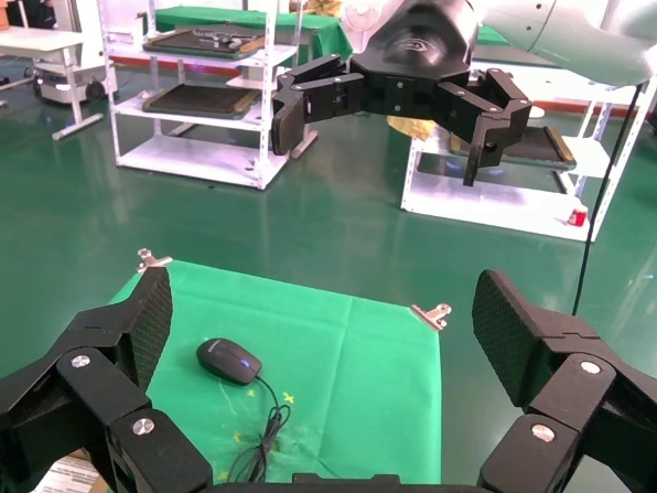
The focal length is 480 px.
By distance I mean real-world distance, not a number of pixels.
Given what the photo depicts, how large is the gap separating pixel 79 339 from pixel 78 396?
25 mm

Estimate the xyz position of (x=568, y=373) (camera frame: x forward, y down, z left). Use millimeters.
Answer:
(105, 27, -51)

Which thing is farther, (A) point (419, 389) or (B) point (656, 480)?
(A) point (419, 389)

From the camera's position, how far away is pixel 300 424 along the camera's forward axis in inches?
25.84

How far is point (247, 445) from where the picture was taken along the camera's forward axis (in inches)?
24.45

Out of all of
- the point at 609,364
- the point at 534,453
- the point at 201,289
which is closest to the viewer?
the point at 534,453

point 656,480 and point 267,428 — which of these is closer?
point 656,480

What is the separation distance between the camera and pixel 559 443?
0.276 ft

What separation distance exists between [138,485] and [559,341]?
0.326 feet

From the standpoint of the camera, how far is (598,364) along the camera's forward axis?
10.8 centimetres

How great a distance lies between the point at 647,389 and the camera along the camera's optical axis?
0.104 m

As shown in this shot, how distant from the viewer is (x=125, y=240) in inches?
89.52

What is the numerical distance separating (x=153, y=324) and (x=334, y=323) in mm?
709

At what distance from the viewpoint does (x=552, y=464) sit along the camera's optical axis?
0.259 feet

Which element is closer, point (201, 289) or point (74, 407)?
point (74, 407)

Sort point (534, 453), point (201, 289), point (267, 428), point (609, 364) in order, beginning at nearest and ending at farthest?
point (534, 453), point (609, 364), point (267, 428), point (201, 289)

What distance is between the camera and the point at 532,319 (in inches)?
5.14

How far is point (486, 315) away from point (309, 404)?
0.577 metres

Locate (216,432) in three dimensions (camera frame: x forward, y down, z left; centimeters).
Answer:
(62.9, 25.0, 15.1)

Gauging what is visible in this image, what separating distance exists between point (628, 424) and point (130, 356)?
113 mm

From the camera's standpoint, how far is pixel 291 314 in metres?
0.840

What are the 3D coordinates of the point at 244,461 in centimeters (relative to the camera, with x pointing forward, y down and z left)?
(60.1, 27.5, 10.8)

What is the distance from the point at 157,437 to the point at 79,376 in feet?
0.090
